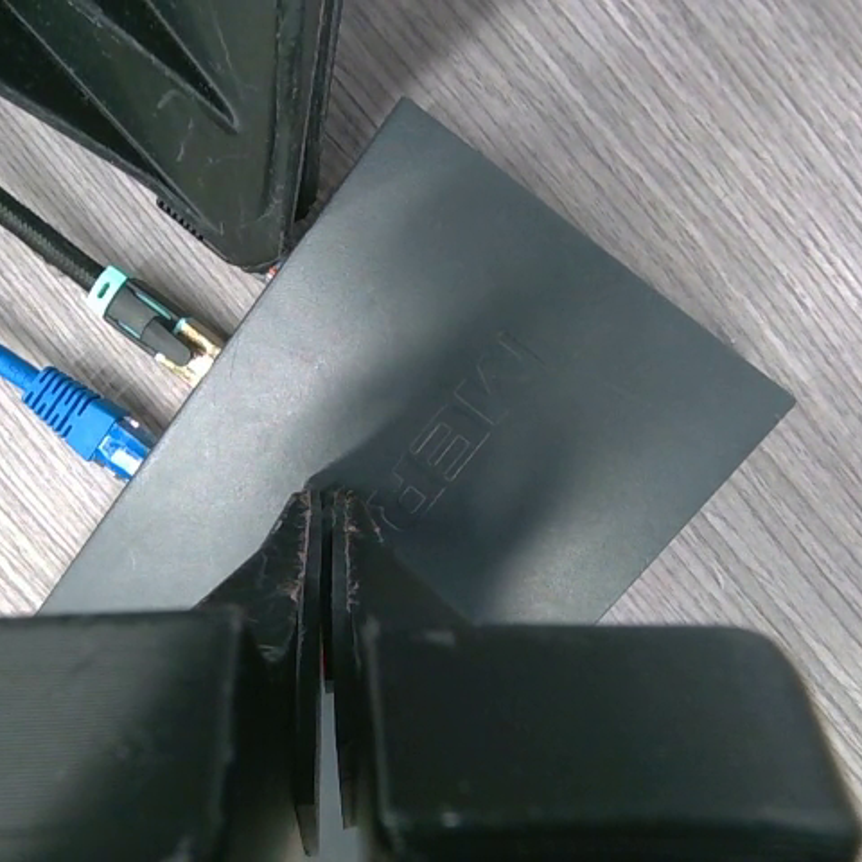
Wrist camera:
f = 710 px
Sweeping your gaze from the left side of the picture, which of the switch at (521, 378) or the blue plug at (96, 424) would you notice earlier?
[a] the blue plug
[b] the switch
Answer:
a
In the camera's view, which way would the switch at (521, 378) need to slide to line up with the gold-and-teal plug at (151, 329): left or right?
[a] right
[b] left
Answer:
b
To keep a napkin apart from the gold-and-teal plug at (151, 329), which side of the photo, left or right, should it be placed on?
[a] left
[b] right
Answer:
b
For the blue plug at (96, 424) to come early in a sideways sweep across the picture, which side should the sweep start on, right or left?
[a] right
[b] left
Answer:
b
